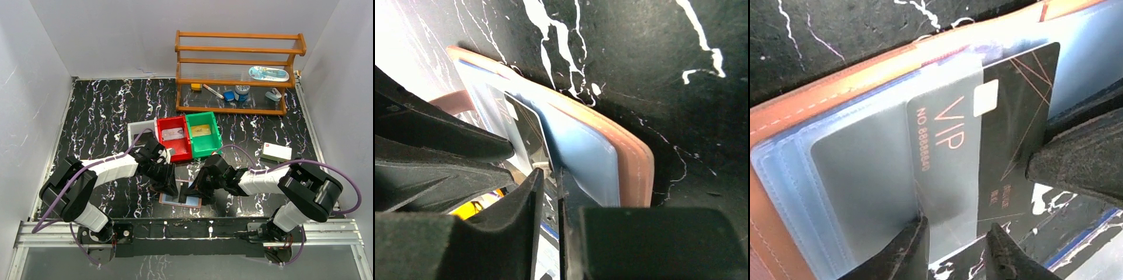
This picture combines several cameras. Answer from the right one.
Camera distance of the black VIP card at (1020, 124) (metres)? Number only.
0.140
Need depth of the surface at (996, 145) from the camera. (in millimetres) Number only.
140
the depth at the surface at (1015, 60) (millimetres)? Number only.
123
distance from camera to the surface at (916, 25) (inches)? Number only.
4.2
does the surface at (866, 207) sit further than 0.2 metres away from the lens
nope
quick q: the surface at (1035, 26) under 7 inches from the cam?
yep
